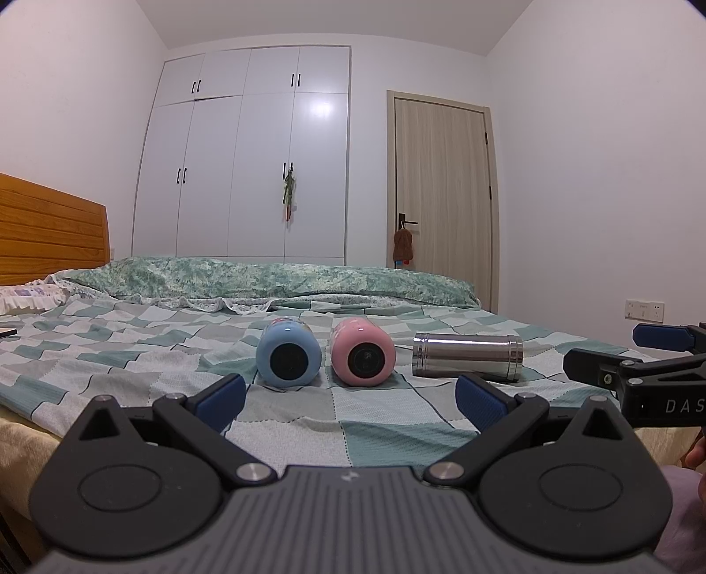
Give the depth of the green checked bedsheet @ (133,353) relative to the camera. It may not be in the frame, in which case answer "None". 0.4 meters
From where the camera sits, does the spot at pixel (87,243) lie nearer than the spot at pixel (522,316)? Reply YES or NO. YES
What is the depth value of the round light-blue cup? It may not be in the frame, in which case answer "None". 0.4 meters
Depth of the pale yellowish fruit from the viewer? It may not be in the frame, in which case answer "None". None
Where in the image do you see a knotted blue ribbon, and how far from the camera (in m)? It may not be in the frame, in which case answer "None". None
